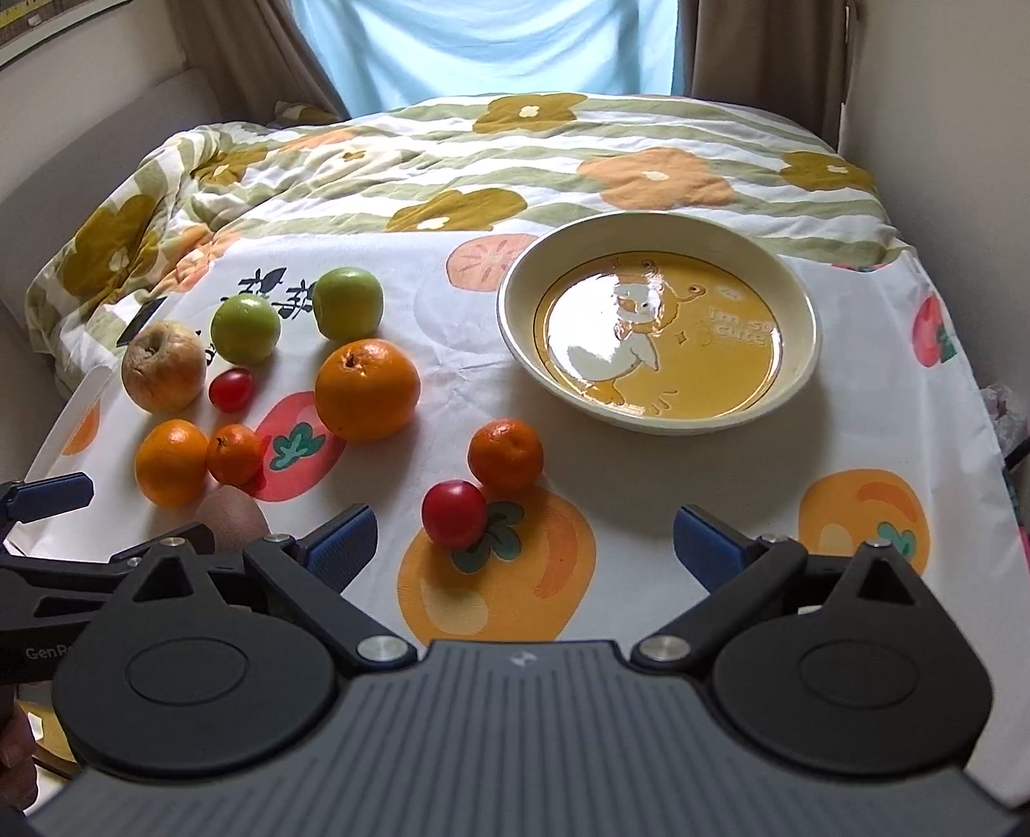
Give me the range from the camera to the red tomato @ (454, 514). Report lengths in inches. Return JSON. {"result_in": 8.4}
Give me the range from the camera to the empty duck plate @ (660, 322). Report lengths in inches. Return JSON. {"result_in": 11.7}
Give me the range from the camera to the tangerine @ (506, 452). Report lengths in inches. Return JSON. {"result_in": 8.9}
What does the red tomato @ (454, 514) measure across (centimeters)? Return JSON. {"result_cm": 3.0}
